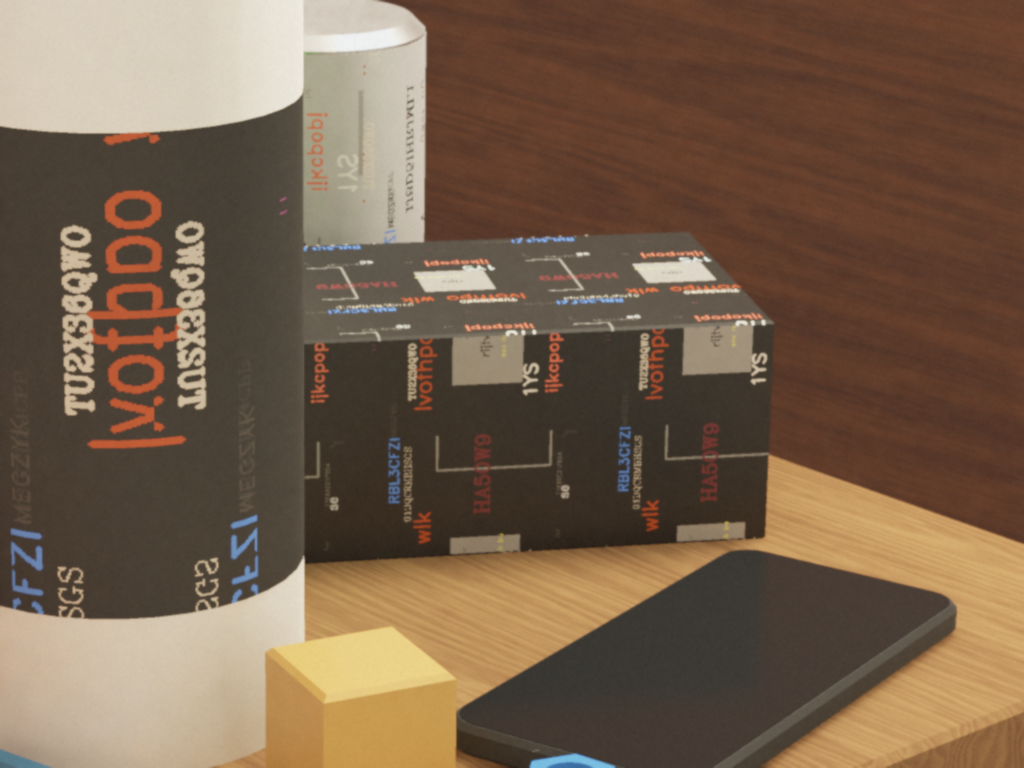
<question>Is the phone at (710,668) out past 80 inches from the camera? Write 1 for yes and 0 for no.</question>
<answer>0</answer>
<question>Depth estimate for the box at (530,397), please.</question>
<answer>36.1 inches</answer>
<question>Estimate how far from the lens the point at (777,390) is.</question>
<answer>56.5 inches</answer>
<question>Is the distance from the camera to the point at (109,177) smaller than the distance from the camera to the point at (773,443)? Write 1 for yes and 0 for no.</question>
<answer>1</answer>
